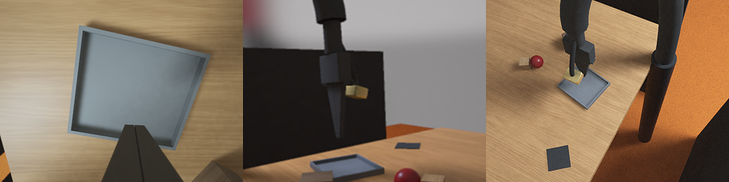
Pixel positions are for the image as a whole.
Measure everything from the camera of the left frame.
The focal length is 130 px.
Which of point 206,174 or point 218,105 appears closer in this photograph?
point 218,105

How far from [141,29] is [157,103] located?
88mm

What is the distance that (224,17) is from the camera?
0.466 feet

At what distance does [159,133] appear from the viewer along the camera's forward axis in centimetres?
17.6

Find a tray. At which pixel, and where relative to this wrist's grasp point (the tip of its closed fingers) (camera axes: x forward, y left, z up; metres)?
(132, 86), offset (0.062, -0.004, 0.034)

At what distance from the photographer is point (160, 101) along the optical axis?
6.44 inches

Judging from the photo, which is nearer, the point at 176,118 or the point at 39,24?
the point at 39,24

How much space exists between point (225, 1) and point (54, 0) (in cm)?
17.5

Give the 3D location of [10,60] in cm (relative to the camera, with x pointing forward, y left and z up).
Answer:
(14.9, 12.5, 3.4)

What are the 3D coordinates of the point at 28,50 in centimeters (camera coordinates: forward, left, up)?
(14.7, 10.3, 4.4)

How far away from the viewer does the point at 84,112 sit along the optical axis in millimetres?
165

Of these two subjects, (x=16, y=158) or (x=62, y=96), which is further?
(x=16, y=158)

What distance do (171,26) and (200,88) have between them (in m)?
0.081

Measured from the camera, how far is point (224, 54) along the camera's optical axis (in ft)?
0.501

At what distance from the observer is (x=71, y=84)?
0.520 ft

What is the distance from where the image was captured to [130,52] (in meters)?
0.147

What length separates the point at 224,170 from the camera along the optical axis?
0.180m

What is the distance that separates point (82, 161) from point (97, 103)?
0.093 meters
